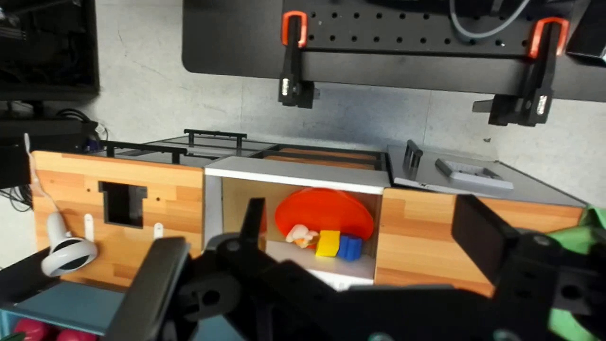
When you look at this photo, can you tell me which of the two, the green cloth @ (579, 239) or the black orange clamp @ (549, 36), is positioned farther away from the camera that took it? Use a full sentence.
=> Measured from the camera, the farther of the green cloth @ (579, 239) and the black orange clamp @ (549, 36) is the green cloth.
